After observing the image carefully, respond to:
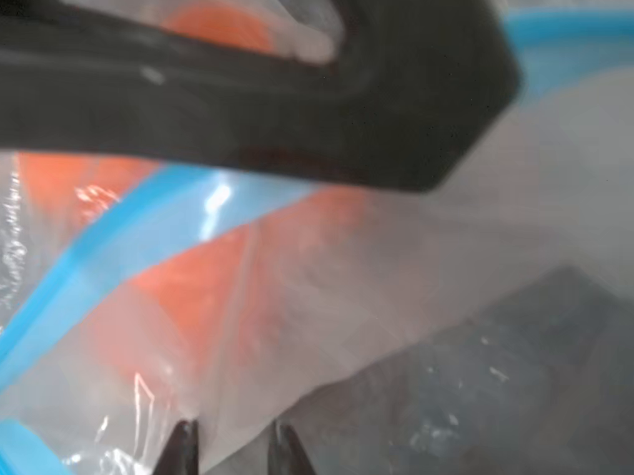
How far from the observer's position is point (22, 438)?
0.174 meters

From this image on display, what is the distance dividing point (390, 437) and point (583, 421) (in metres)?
0.071

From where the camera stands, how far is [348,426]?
0.181 m

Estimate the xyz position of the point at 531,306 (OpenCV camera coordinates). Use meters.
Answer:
(0.087, 0.025, 0.198)

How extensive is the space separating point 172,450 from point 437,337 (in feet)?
0.447

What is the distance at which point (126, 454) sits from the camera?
0.571 ft

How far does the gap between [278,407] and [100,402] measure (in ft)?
0.266

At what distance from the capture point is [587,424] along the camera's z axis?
0.183 metres

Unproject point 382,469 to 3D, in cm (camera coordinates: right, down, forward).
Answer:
(2.3, 8.2, 17.6)

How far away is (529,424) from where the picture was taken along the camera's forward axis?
7.19 inches

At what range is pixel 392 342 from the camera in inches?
7.59

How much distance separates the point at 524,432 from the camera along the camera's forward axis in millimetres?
182

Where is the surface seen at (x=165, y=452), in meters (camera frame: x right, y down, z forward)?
(-0.030, 0.039, 0.081)

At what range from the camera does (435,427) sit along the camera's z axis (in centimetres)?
18.1

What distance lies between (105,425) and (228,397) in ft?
0.185

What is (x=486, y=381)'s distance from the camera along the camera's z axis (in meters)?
0.188

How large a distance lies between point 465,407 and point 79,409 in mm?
165
